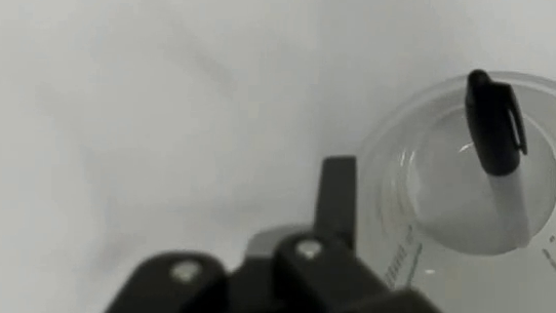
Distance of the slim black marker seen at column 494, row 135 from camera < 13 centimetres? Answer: no
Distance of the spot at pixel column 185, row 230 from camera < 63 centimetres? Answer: yes
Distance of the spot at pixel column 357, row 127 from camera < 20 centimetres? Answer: no
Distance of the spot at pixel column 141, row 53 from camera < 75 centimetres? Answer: yes
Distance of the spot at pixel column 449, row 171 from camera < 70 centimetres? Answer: yes
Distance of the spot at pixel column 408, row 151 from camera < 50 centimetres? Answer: yes
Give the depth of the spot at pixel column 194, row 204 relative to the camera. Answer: approximately 34.6 centimetres
